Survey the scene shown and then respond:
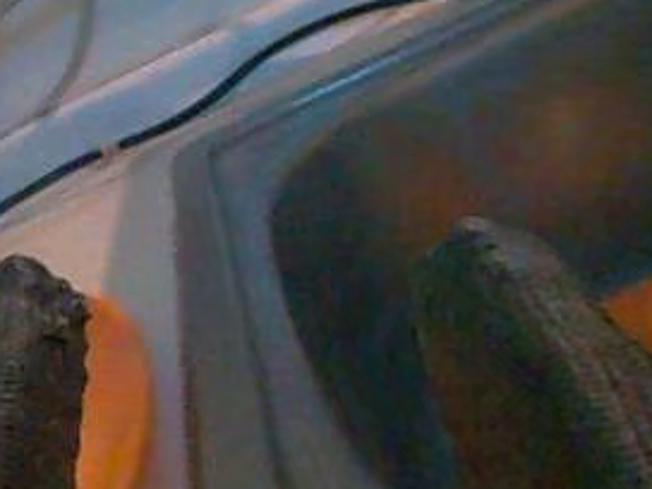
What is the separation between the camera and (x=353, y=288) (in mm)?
419

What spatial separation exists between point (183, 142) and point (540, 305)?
0.424 metres

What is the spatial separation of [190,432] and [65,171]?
0.287 meters

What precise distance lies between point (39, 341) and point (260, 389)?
0.183 metres

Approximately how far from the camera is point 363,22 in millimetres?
524

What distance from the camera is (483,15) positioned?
18.67 inches

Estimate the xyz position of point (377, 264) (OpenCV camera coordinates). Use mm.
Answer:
(21, 9, 437)

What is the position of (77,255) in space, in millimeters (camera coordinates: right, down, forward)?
(-109, 5, 418)

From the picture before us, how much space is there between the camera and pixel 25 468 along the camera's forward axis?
0.236 ft

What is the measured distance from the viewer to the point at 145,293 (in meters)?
0.356

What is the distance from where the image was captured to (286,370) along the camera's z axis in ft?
0.890

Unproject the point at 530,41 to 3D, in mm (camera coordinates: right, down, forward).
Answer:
(91, -92, 458)

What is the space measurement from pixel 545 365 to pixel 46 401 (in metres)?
0.041

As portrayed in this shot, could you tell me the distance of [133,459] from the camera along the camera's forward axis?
238mm

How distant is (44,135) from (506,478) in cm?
48.1

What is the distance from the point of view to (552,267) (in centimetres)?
9.2

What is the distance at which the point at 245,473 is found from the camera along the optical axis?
0.230 metres
